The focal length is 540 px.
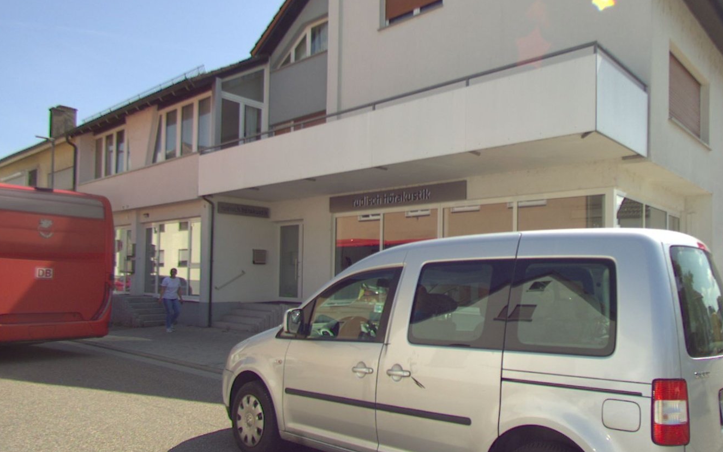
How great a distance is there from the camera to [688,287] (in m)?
2.42

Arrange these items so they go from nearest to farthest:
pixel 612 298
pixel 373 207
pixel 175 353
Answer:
pixel 612 298 → pixel 175 353 → pixel 373 207

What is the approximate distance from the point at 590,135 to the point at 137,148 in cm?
1558

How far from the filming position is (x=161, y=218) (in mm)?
17557

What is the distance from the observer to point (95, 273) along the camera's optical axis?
1049 centimetres

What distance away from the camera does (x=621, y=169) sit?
9.41 m

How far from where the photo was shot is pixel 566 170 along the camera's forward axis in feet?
32.7

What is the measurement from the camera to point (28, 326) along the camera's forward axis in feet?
31.5

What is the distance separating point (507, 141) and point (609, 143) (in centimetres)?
161

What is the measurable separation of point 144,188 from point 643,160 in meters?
14.3

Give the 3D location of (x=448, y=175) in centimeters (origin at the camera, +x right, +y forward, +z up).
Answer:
(183, 1135, 102)

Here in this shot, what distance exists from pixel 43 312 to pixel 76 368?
1123 mm

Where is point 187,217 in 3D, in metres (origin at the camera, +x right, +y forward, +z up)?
(-4.97, 16.38, 0.21)

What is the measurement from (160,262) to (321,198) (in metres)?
6.27

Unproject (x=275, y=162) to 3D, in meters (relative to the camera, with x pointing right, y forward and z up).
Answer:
(-1.91, 12.72, 1.37)

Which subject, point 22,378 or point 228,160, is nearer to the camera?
point 22,378

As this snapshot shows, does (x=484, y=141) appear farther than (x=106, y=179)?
No

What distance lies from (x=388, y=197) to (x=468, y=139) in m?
4.46

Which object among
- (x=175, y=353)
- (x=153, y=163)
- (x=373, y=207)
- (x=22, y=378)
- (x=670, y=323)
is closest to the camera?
(x=670, y=323)

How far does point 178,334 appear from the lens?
14.2 meters

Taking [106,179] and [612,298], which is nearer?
[612,298]

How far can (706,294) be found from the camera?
93.7 inches

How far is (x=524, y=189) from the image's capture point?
10604 mm
